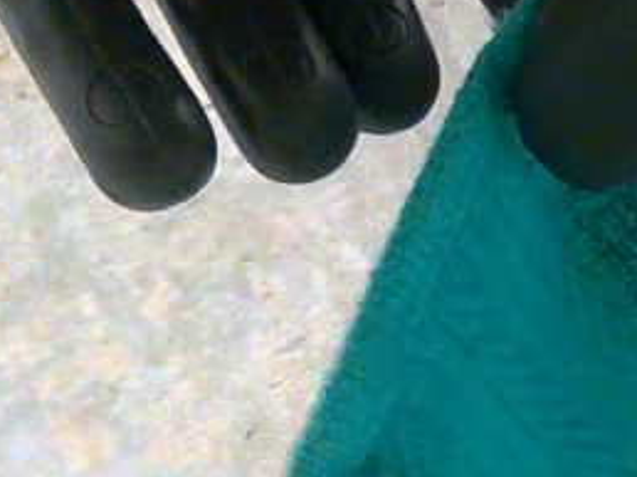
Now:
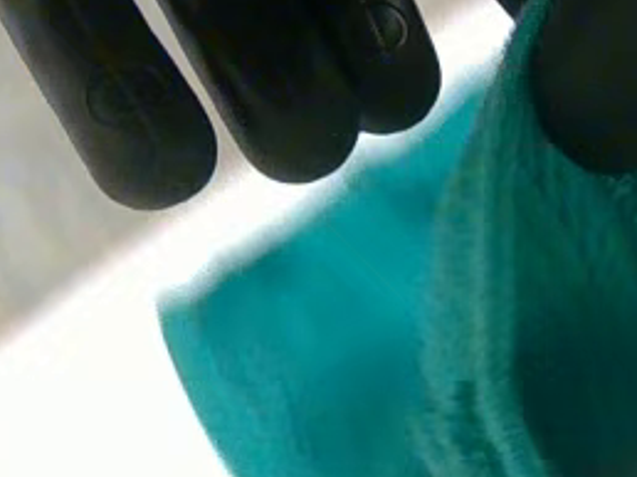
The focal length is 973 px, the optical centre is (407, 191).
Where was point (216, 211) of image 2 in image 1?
out of view
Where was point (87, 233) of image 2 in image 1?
out of view
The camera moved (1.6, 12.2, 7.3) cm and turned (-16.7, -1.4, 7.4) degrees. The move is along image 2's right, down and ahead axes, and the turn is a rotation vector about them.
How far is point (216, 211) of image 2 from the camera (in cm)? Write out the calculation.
Same point in image 1: out of view, so can't triangulate
Depth by eye ≈ 59.6 cm
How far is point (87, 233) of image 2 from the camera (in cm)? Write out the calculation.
Same point in image 1: out of view, so can't triangulate
Depth by eye ≈ 63.5 cm
